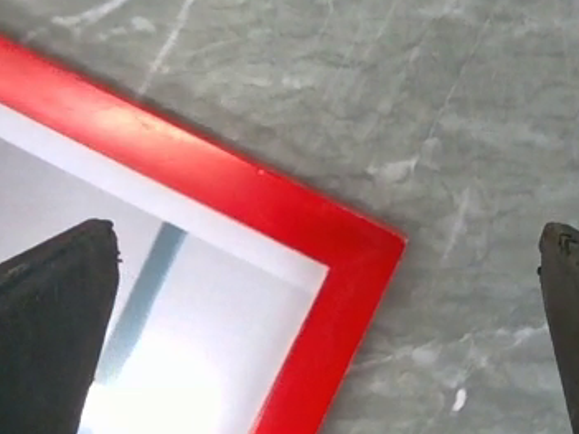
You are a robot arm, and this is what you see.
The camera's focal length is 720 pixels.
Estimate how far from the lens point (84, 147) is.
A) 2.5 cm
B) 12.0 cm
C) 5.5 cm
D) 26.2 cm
D) 26.2 cm

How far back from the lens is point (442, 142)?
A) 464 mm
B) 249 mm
B) 249 mm

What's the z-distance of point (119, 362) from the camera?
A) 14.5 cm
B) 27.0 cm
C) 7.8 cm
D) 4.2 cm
B) 27.0 cm

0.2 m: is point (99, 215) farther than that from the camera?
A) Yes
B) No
A) Yes

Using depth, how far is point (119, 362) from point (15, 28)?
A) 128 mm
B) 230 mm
A) 128 mm

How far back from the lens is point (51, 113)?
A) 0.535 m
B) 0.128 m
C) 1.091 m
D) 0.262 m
D) 0.262 m

